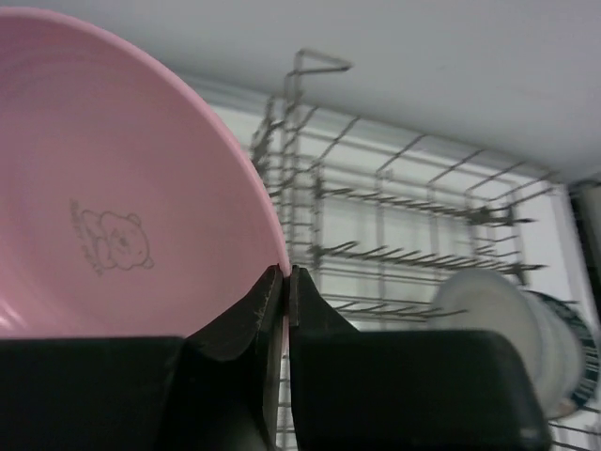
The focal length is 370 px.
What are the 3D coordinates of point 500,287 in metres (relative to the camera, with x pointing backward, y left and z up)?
(-0.512, -0.275, -0.087)

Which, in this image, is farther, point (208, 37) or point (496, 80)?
point (496, 80)

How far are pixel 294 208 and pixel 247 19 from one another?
0.282 meters

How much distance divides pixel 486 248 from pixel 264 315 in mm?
715

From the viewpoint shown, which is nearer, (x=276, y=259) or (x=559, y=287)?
(x=276, y=259)

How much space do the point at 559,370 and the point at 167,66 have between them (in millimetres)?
712

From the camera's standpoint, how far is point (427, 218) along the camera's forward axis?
2.214ft

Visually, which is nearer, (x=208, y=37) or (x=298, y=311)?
(x=298, y=311)

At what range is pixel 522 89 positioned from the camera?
0.670 meters

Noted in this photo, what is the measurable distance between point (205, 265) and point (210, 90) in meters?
0.529

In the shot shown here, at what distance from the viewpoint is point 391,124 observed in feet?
2.369

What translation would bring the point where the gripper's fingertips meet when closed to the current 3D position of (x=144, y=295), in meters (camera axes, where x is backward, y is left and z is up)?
(-0.007, 0.061, -0.011)

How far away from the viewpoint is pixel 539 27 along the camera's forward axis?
1.788 ft

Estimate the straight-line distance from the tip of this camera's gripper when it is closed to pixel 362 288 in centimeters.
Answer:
45.1

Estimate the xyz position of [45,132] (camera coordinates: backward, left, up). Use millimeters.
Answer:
(-140, 99, 36)

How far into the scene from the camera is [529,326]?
486mm

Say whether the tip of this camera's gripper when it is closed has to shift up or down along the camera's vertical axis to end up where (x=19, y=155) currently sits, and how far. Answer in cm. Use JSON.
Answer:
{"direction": "up", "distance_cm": 4.6}

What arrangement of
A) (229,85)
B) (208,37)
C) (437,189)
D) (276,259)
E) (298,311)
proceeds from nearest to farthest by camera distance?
1. (298,311)
2. (276,259)
3. (208,37)
4. (229,85)
5. (437,189)

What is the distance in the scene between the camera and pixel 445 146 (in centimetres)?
75.3

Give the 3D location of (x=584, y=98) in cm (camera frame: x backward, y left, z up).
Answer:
(-69.5, -53.5, 24.3)

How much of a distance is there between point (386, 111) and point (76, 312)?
0.666m

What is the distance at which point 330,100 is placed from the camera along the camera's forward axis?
0.682 m

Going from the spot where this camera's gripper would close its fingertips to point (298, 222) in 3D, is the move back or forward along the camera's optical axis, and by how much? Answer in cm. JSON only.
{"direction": "forward", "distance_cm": 42.4}

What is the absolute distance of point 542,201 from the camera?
32.41 inches

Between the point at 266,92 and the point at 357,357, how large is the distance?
65.7cm

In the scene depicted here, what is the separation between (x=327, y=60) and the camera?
59.4cm

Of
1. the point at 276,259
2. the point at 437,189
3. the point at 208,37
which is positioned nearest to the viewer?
the point at 276,259
